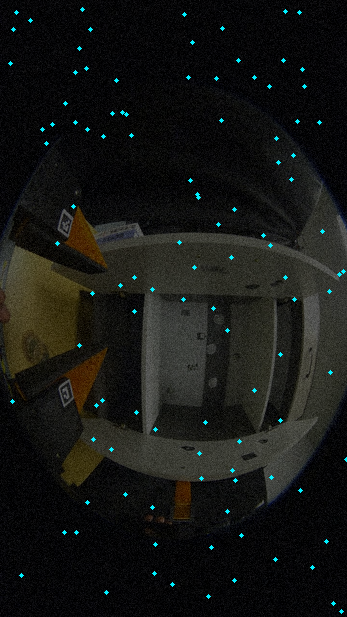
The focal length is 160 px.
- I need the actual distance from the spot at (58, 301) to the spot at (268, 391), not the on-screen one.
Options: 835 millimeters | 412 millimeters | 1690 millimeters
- 835 millimeters
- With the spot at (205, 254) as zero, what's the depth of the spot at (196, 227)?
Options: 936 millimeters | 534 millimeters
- 534 millimeters
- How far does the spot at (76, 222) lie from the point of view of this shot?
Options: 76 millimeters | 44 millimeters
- 76 millimeters
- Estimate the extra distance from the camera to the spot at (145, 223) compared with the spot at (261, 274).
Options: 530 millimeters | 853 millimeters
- 530 millimeters
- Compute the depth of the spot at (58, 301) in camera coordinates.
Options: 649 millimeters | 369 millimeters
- 369 millimeters
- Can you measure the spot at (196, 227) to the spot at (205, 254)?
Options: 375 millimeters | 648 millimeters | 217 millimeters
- 648 millimeters
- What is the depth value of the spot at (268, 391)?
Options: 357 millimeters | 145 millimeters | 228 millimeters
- 357 millimeters
